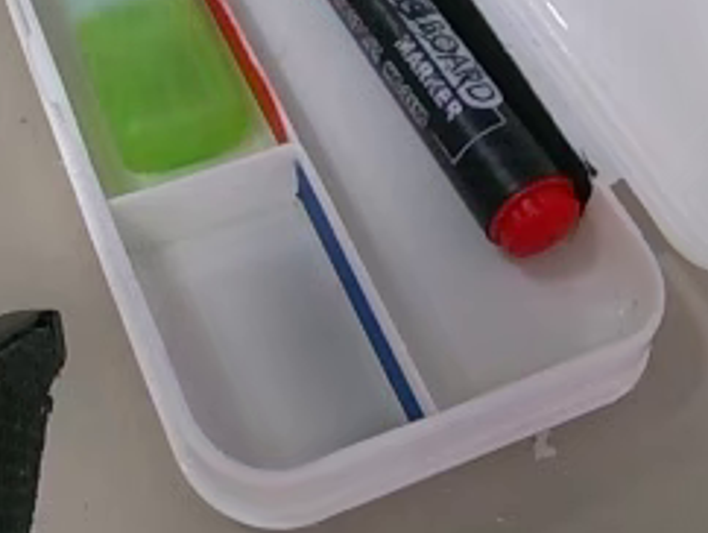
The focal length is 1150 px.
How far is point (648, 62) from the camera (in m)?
0.201
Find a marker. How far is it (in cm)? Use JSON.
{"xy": [501, 168], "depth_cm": 20.2}
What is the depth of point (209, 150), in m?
0.216
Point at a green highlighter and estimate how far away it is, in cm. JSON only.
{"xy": [156, 62], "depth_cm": 22.1}
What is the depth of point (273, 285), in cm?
20.9
